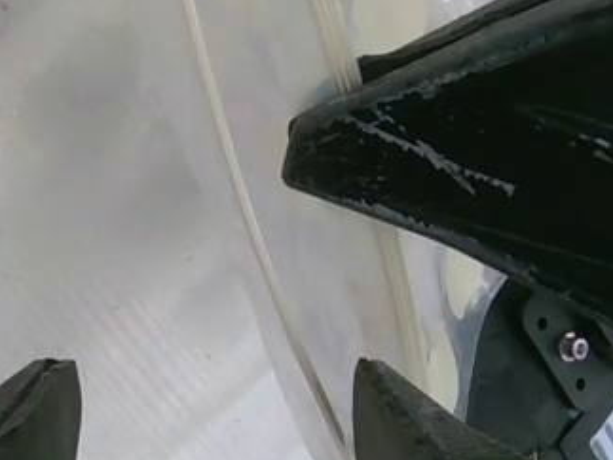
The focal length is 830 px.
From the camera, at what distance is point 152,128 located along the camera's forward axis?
29.6 cm

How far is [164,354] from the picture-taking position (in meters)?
0.299

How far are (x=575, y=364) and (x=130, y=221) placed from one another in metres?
0.231

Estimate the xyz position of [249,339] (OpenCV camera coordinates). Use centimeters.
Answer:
(-2.3, 4.3, 31.7)

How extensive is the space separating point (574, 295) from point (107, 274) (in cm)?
19.5

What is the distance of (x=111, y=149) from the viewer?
288 mm

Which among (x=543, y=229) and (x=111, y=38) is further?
(x=111, y=38)

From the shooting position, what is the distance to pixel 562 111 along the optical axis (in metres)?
0.116

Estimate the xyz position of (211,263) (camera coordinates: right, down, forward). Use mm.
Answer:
(-37, 13, 309)

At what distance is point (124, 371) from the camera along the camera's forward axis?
0.290 metres

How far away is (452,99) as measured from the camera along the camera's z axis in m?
0.119

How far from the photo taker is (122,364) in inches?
11.43

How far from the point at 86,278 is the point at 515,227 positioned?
0.192 metres

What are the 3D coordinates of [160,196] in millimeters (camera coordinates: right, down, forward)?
(-55, -12, 298)

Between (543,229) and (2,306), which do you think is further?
(2,306)

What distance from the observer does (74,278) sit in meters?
0.281

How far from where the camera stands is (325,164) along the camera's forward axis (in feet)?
0.421

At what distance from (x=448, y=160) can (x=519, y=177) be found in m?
0.010

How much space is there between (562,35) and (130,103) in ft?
0.676

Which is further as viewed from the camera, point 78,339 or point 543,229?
point 78,339

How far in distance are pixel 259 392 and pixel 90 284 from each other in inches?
3.23
